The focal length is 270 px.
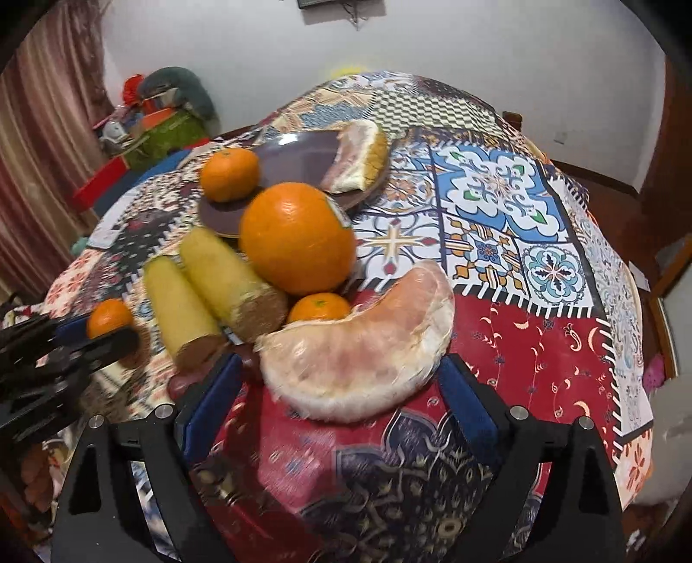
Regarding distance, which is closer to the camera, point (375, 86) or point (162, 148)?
point (375, 86)

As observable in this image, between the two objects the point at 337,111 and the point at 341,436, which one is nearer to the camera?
the point at 341,436

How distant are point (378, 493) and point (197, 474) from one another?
0.269 feet

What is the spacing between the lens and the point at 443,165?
226mm

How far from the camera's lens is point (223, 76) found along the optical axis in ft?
3.671

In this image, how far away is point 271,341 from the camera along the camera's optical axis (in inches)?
4.29

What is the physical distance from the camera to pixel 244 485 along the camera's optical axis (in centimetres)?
8.7

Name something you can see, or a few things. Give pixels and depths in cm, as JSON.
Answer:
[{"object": "small mandarin", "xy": [318, 307], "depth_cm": 12.8}, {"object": "plate", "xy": [298, 157], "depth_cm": 27.9}, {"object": "tablecloth", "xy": [540, 360], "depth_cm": 12.0}, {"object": "big orange", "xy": [297, 237], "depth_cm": 12.2}, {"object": "pomelo wedge", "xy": [359, 342], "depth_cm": 10.9}]

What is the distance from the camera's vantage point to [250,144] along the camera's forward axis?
0.386m

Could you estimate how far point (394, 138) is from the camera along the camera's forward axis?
1.111 feet

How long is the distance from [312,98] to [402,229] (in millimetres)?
447

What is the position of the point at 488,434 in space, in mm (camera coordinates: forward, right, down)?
(64, 46, 45)

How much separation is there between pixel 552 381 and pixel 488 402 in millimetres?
88

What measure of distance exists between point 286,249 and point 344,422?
0.272 feet

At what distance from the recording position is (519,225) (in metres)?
0.191

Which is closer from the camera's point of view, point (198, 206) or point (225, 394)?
point (225, 394)

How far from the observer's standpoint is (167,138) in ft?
3.706

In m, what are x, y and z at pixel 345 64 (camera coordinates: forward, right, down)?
(1.034, 0.040, -1.155)
